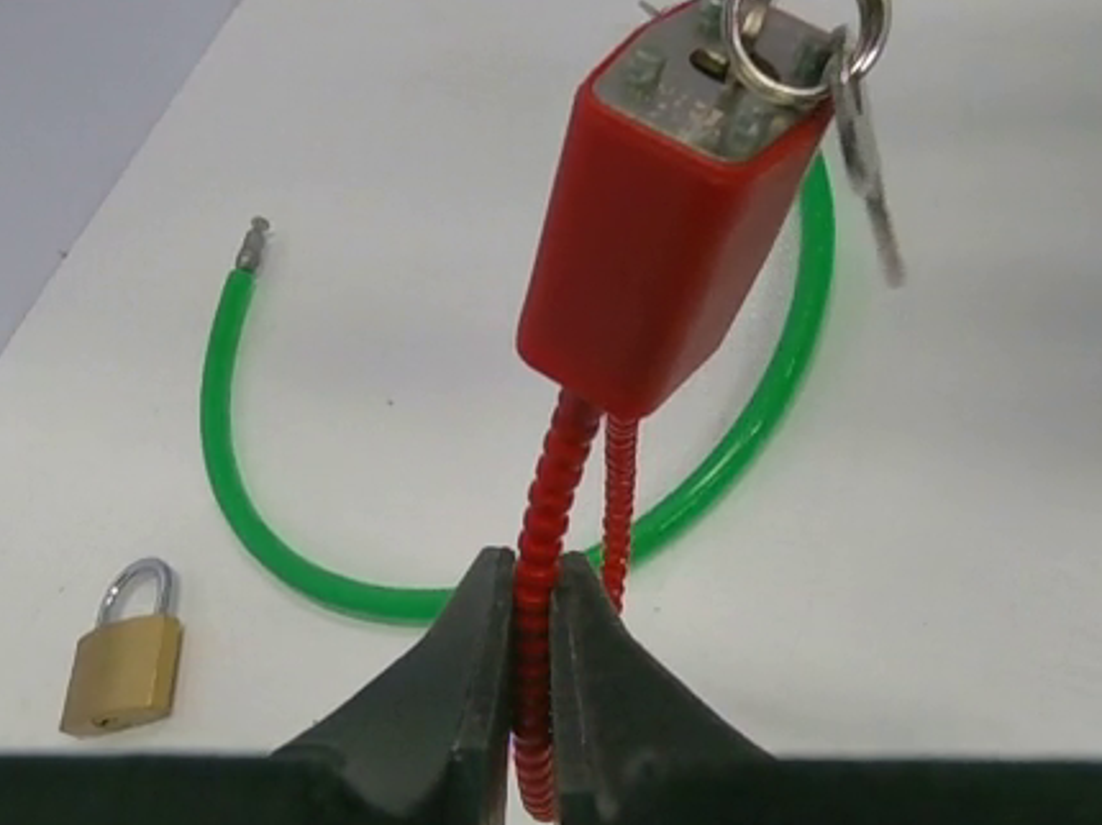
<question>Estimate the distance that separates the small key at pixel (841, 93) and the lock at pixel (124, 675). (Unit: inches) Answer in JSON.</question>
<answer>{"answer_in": 14.8}</answer>
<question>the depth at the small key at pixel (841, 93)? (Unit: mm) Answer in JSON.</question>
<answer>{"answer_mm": 86}</answer>
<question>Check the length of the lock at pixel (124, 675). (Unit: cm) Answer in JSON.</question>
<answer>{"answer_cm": 7.3}</answer>
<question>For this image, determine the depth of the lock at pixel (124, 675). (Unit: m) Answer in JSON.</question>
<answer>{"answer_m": 0.386}</answer>
